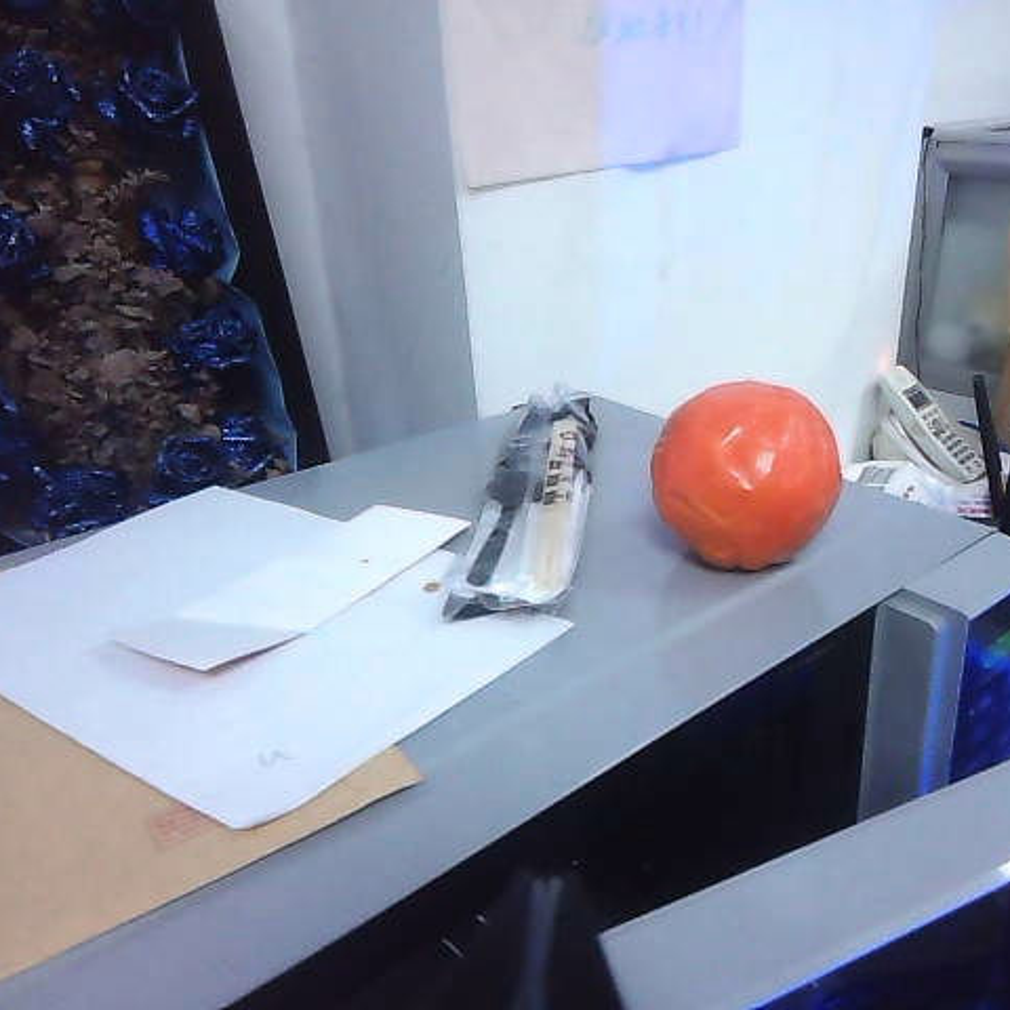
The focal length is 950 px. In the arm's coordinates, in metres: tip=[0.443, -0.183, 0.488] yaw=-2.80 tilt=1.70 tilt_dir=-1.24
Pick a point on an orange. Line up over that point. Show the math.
Orange: at (748, 474)
Where the gripper would land: below the image
Offset right in the image ≈ 0.045 m
Offset up in the image ≈ 0.257 m
Image right, in the arm's axes = (cos(yaw), sin(yaw)) = (cos(-2.80), sin(-2.80)) = (-0.942, -0.335)
Image up, in the arm's axes = (-sin(yaw), cos(yaw)) = (0.335, -0.942)
Move = offset right × image right + offset up × image up = 0.045 × (-0.942, -0.335) + 0.257 × (0.335, -0.942) = (0.044, -0.257) m
New position = tip + move = (0.443, -0.183) + (0.044, -0.257) = (0.487, -0.440) m
Distance to move = √(0.044² + (-0.257)²) = 0.261 m
Lined up before moving (within 0.02 m)? 0.261 ≥ 0.02, so no
